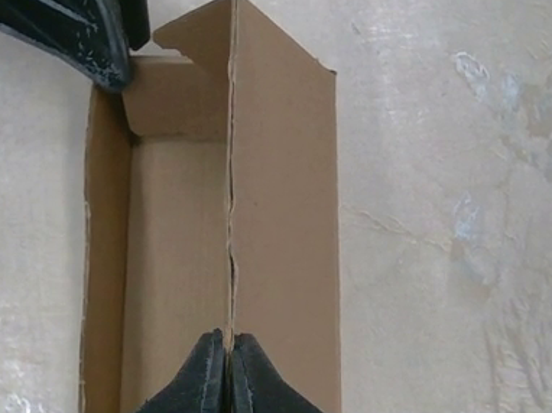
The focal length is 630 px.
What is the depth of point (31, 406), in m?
0.302
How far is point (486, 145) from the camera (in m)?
0.321
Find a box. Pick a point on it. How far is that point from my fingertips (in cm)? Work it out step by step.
Where the fingertips would meet: pixel (229, 326), depth ≈ 14.8 cm
Box: pixel (210, 145), depth ≈ 31.7 cm
Ahead = object depth − fingertip depth = 31.7 − 14.8 = 16.9 cm
Right of the fingertips ≈ -1.2 cm
Down from the fingertips ≈ -6.1 cm
Straight-line distance = √(ahead² + right² + down²) = √(16.9² + (-1.2)² + (-6.1)²) = 18.0 cm
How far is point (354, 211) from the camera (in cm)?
31.6
